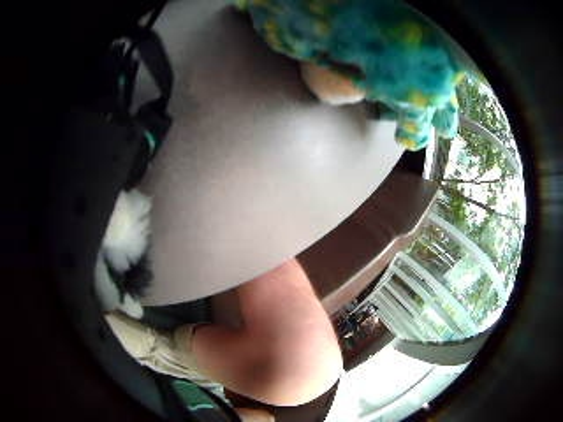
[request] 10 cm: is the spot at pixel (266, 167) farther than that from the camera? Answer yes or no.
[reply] No.
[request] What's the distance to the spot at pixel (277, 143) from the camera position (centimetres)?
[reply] Approximately 6.2 cm.
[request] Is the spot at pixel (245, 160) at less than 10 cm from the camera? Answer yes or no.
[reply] Yes.
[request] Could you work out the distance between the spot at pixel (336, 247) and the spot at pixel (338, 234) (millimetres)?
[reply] That's roughly 69 mm.
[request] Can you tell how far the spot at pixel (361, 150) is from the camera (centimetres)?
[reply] Maybe 8.7 cm.
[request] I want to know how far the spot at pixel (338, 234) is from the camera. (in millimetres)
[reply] Estimated at 593 mm.
